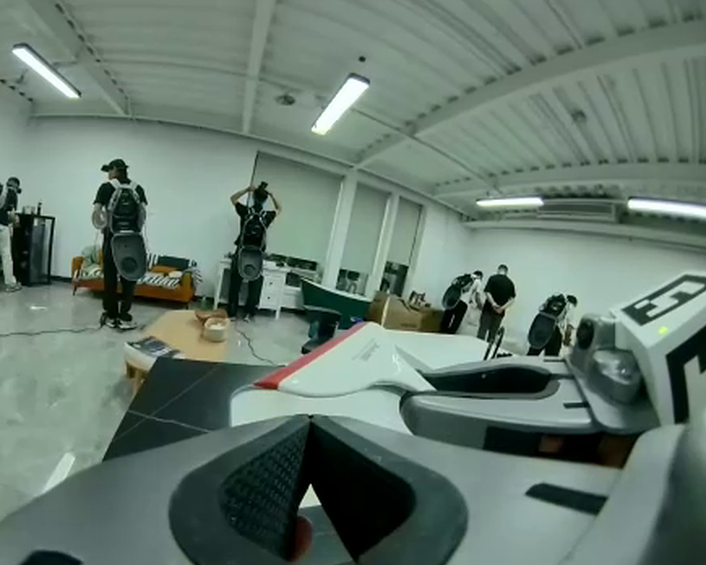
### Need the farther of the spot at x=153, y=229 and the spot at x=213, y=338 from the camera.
The spot at x=153, y=229

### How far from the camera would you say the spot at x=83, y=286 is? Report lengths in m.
1.95 m

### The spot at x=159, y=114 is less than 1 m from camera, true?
No

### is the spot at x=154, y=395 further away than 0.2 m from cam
Yes

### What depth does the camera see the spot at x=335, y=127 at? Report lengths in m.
3.12 m

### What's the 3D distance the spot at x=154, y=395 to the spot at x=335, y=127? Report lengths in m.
3.66 m

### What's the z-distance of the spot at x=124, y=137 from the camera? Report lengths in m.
2.34 m

